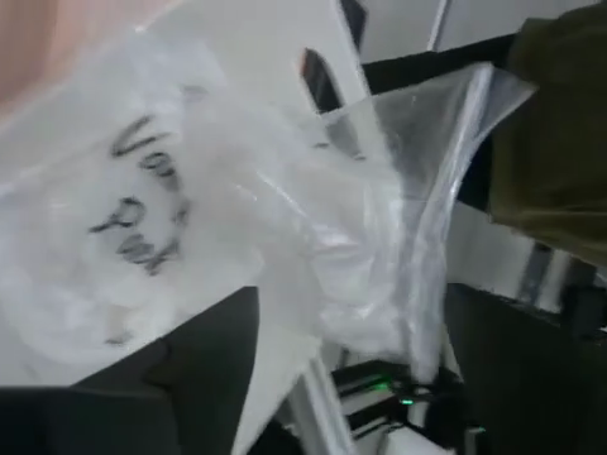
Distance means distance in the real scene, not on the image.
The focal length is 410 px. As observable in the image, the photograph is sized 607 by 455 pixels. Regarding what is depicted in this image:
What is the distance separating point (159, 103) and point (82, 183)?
0.047 metres

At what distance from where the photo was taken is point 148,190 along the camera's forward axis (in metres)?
0.183

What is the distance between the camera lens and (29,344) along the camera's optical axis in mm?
157

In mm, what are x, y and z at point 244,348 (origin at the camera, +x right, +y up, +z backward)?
(-13, -26, -90)

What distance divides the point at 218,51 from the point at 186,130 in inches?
1.50

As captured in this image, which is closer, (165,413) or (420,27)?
(165,413)

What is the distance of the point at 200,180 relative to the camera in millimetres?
195

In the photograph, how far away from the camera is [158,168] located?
18.4 cm

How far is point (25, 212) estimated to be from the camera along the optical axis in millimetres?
154

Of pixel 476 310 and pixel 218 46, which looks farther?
pixel 218 46

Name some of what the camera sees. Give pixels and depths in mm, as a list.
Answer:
- crinkly packets (153, 240): 184 mm

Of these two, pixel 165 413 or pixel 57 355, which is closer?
pixel 165 413

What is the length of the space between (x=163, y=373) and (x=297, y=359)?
5.62 inches

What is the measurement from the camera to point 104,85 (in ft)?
0.532

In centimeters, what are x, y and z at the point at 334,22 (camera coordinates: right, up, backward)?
(1.1, 7.5, -15.0)

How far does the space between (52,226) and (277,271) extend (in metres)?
0.098

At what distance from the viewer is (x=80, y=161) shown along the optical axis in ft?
0.537

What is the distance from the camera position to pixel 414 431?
16.48 inches
